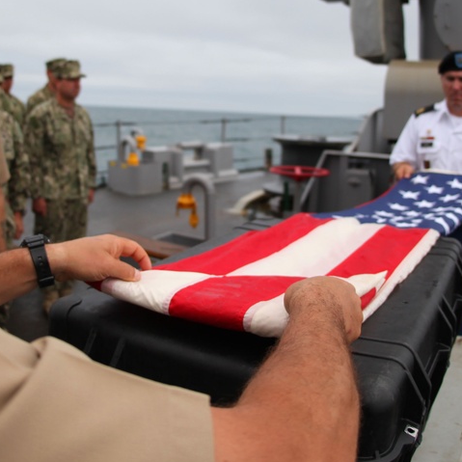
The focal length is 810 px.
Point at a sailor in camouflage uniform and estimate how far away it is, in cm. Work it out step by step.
Pixel: (62, 166)
Opposite edges: (46, 311), (64, 62)
Size in the image = √((64 - 46)² + (311 - 62)²) = 250 px
Actual size ≈ 151.3 cm
Depth = focal length × actual size / size in the image = 810 × 151.3 / 250 = 490.2 cm
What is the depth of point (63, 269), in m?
1.914
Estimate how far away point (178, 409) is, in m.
1.200
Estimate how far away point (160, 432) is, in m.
1.176
